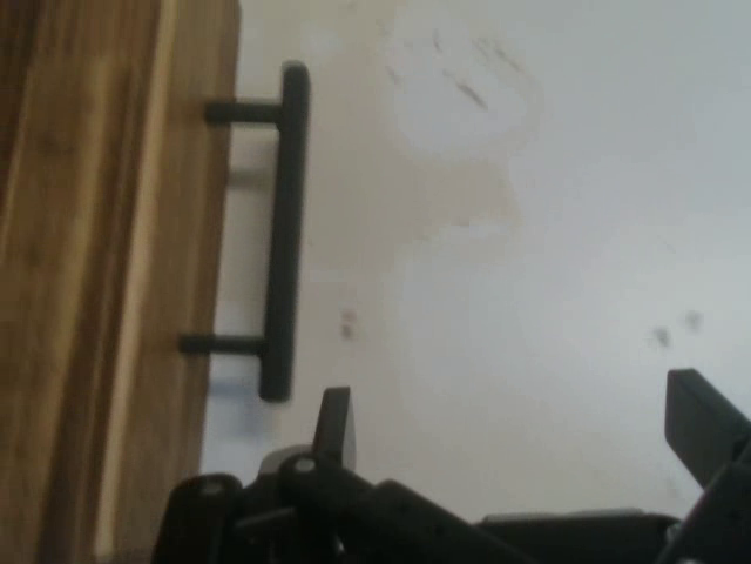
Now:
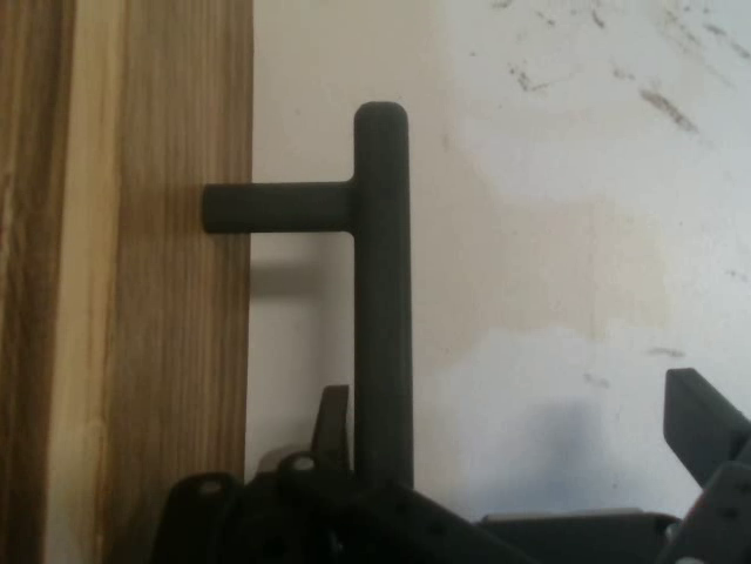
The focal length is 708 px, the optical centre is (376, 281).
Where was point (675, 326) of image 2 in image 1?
[467, 210]
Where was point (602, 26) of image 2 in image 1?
[441, 51]
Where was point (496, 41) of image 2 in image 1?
[382, 56]
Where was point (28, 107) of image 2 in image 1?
[147, 36]
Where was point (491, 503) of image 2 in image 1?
[359, 300]
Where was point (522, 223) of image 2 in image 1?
[389, 154]
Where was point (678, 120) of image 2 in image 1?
[478, 102]
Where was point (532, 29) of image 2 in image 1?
[402, 51]
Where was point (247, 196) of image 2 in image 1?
[232, 109]
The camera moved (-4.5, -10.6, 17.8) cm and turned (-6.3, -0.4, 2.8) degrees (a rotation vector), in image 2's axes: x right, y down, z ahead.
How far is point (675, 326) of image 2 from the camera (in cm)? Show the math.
In image 1: (467, 210)
Lens distortion: small
With the camera's turn undone = (467, 210) rotated by (6.3, 0.4, -2.8) degrees = (468, 125)
Disparity in x = 468 − 675 = -207 px
Pixels from centre = 468 − 376 = 92 px
Depth = (focal length × move right − pixels from centre × move ahead) / disparity = (708 × (-4.5) − 92 × 17.8) / (-207) = (-3186 − 1637.6) / (-207) = -4823.6 / (-207) = 23.3 cm
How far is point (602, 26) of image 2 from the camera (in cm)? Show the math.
In image 1: (441, 51)
Lens distortion: small
With the camera's turn undone = (441, 51) rotated by (6.3, 0.4, -2.8) degrees = (435, -42)
Disparity in x = 435 − 602 = -167 px
Pixels from centre = 435 − 376 = 59 px
Depth = (focal length × move right − pixels from centre × move ahead) / disparity = (708 × (-4.5) − 59 × 17.8) / (-167) = (-3186 − 1050.2) / (-167) = -4236.2 / (-167) = 25.4 cm
